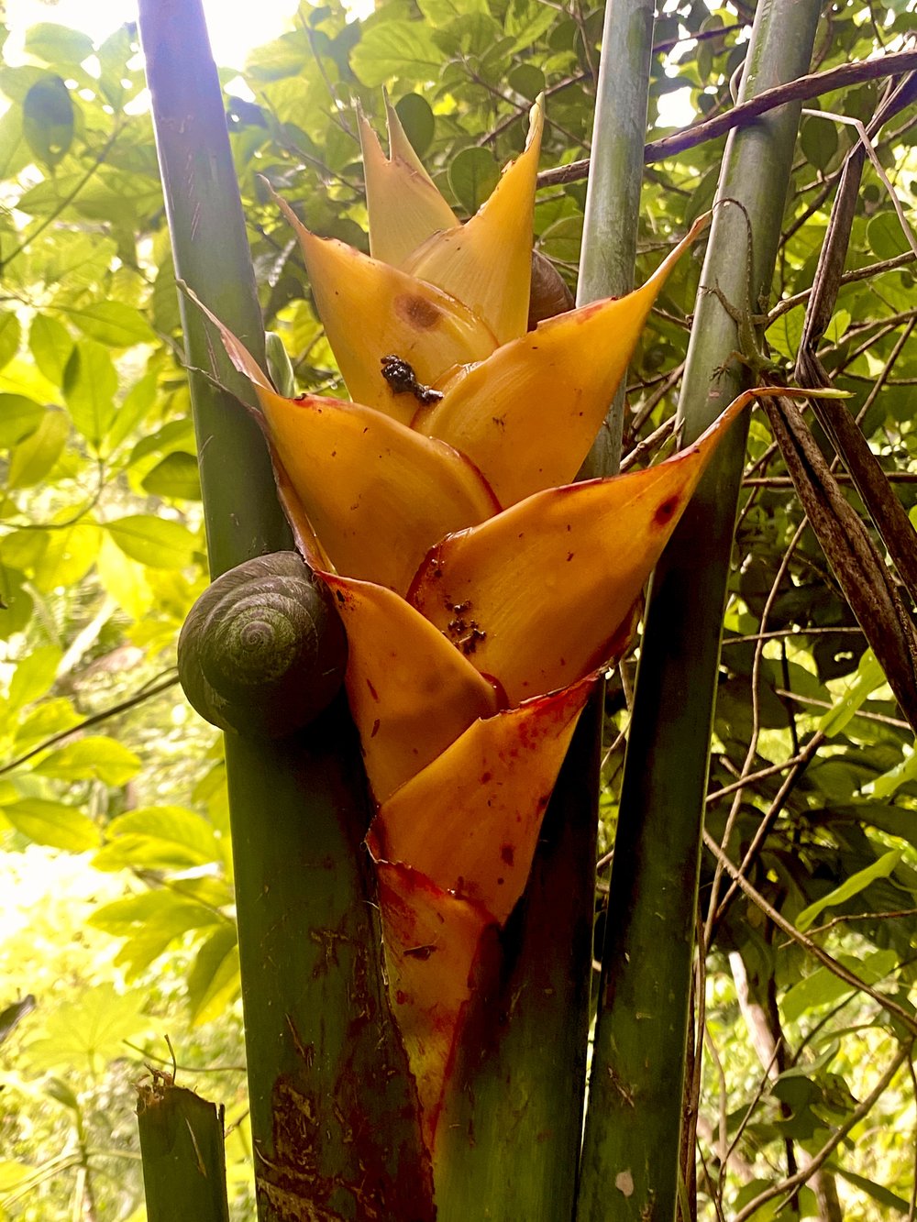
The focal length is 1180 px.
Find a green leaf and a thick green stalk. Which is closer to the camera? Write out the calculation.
Green leaf: pixel (150, 924), depth ≈ 73.4 cm
Thick green stalk: pixel (556, 907), depth ≈ 31.8 cm
Depths: 31.8 < 73.4
Closer to the camera: thick green stalk
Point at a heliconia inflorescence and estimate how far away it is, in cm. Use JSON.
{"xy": [462, 547], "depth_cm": 31.6}
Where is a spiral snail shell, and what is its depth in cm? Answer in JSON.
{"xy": [262, 646], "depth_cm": 29.9}
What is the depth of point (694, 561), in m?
0.342
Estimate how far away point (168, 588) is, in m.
0.986
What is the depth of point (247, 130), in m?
0.764
